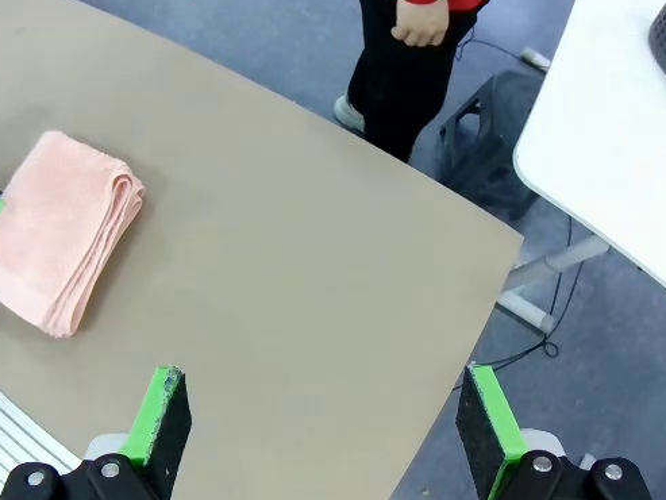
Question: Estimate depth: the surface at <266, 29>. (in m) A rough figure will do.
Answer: Approx. 1.76 m.

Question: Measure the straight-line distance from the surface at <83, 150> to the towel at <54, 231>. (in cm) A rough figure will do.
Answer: Approx. 12 cm.

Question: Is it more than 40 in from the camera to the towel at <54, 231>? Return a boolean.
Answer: False

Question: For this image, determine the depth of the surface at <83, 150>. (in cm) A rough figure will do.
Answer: Approx. 61 cm.

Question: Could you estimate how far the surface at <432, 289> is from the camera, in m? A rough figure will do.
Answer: Approx. 0.67 m.

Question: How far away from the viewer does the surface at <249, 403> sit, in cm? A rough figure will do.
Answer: Approx. 61 cm.

